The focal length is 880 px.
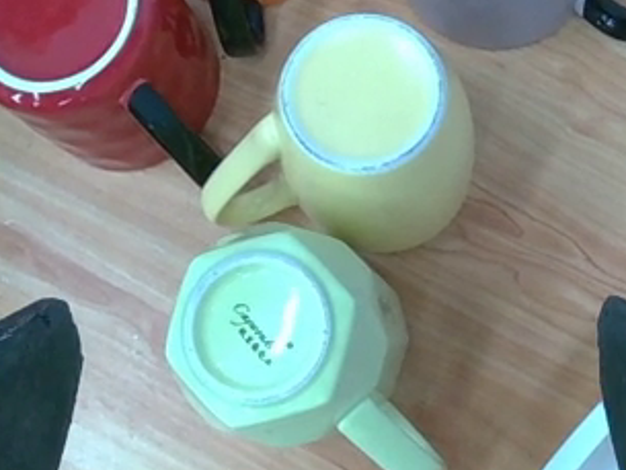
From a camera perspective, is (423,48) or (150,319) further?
(150,319)

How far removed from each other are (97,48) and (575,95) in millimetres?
206

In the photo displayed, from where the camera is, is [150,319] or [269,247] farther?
[150,319]

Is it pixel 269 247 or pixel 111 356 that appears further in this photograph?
pixel 111 356

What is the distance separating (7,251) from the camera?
41.7 centimetres

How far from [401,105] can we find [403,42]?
0.022 meters

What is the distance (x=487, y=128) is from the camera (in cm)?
39.2

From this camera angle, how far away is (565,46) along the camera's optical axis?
1.289ft

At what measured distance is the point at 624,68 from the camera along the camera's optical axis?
0.387 metres

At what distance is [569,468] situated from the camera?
0.288m

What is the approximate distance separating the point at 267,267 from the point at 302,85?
6.5 cm

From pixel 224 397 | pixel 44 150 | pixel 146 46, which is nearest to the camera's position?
pixel 224 397

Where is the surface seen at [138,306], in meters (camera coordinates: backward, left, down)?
(-0.403, 0.078, 0.032)

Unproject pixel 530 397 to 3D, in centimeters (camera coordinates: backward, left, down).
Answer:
(-37.1, -9.2, 6.8)

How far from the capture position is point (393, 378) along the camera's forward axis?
36.9cm

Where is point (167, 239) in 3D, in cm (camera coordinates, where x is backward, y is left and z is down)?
(-40.6, 6.6, 0.2)

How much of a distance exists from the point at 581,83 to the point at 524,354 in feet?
0.405

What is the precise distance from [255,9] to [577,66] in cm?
14.8

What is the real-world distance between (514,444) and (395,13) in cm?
20.0

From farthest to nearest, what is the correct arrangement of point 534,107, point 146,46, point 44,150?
point 44,150 > point 534,107 > point 146,46

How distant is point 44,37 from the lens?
1.105 ft

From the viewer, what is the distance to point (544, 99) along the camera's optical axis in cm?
39.1

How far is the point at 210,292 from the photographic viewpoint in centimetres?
28.5
